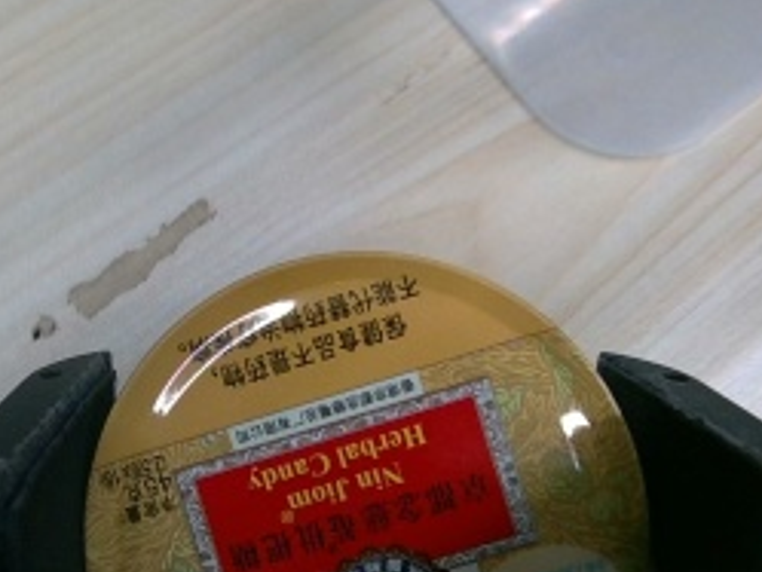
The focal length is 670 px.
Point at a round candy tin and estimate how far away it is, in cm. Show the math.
Location: (368, 497)
Endpoints: (93, 486), (641, 486)
Span in pixels = 641 - 93 = 548 px
Real span ≈ 6.3 cm
Distance = focal length * real span / span in pixels = 670 * 6.3 / 548 = 7.7 cm
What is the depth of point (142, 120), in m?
0.157
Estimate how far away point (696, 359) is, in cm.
14.9
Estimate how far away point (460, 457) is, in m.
0.075
